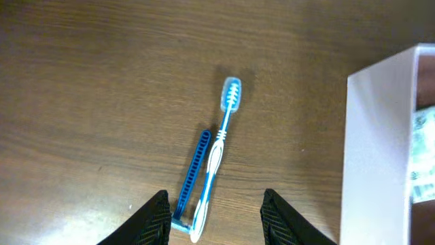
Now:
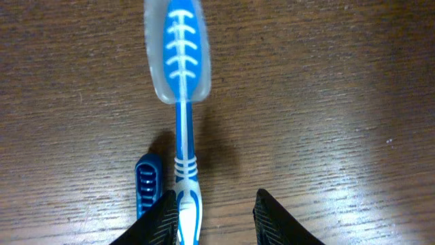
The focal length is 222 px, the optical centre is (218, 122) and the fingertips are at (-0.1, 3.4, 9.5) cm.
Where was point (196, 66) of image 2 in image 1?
[235, 100]
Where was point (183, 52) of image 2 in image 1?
[233, 95]
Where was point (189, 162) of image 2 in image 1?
[224, 132]
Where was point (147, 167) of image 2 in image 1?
[206, 133]
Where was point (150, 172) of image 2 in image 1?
[207, 136]
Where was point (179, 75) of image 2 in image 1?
[230, 102]
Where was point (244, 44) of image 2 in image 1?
[252, 100]
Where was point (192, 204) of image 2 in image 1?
[219, 151]
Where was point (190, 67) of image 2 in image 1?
[234, 100]
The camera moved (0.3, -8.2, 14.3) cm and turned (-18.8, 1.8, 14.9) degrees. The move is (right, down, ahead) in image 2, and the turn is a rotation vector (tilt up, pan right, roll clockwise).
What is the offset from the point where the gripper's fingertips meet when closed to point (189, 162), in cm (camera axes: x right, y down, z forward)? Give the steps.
In image 1: (224, 132)
Lens distortion: small
Corrected for the turn = (224, 132) rotated by (18.8, -1.8, -14.9) degrees = (210, 57)
Disparity in y = 57 − 162 = -105 px
Pixels from centre = 57 − 122 = -65 px
Depth = (focal length × move down − pixels from centre × move ahead) ÷ disparity = (222 × (-8.2) − (-65) × 14.3) ÷ (-105) = (-1820.4 − (-929.5)) ÷ (-105) = -890.9 ÷ (-105) = 8.5 cm
Right of the camera = (x − centre x) × depth ÷ focal length = (189 − 218) × 8.5 ÷ 222 = -1.1 cm
Down from the camera = (y − centre y) × depth ÷ focal length = (162 − 122) × 8.5 ÷ 222 = 1.5 cm
From the fingertips = (right, down, depth) − fingertips = (-1.1, 1.5, 8.5) − (-0.1, 3.4, 9.5) = (-1.0, -1.9, -1.0) cm
If I closed now, would that point be between the fingertips? no
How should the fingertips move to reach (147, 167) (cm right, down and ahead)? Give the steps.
In image 1: (206, 133)
Lens distortion: small
Corrected for the turn = (206, 133) rotated by (18.8, -1.8, -14.9) degrees = (192, 63)
Disparity in y = 63 − 167 = -104 px
Pixels from centre = 63 − 122 = -59 px
Depth = (focal length × move down − pixels from centre × move ahead) ÷ disparity = (222 × (-8.2) − (-59) × 14.3) ÷ (-104) = (-1820.4 − (-843.7)) ÷ (-104) = -976.7 ÷ (-104) = 9.4 cm
Right of the camera = (x − centre x) × depth ÷ focal length = (147 − 218) × 9.4 ÷ 222 = -3.0 cm
Down from the camera = (y − centre y) × depth ÷ focal length = (167 − 122) × 9.4 ÷ 222 = 1.9 cm
From the fingertips = (right, down, depth) − fingertips = (-3.0, 1.9, 9.4) − (-0.1, 3.4, 9.5) = (-2.9, -1.5, -0.1) cm
If I closed now, would that point be between the fingertips? maybe
